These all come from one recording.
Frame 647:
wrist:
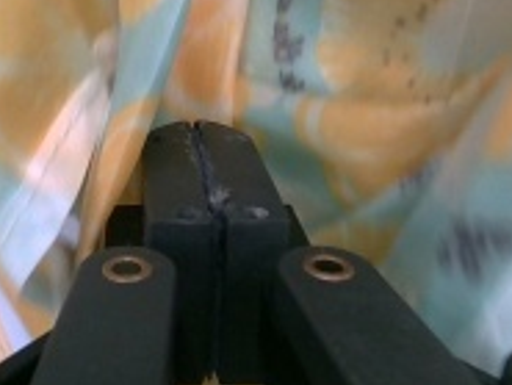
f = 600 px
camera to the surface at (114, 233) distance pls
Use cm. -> 9.3 centimetres
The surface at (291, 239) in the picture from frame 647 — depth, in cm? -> 8.7 centimetres
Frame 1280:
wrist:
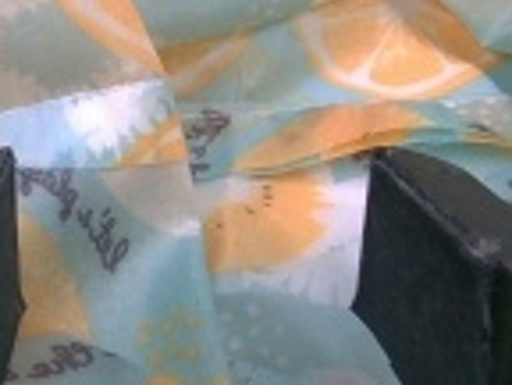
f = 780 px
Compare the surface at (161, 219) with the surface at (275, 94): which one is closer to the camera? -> The surface at (161, 219)
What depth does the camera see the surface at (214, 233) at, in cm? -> 14.3 centimetres
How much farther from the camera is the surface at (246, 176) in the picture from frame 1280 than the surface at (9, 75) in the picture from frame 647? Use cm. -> 4.1 centimetres
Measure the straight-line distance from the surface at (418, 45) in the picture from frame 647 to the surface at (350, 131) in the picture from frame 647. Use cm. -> 2.1 centimetres
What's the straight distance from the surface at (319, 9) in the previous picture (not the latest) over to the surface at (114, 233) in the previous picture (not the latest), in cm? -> 6.4 centimetres
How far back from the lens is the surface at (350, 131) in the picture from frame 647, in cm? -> 12.3 centimetres
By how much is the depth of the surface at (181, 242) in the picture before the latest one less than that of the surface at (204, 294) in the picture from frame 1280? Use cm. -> 5.1 centimetres
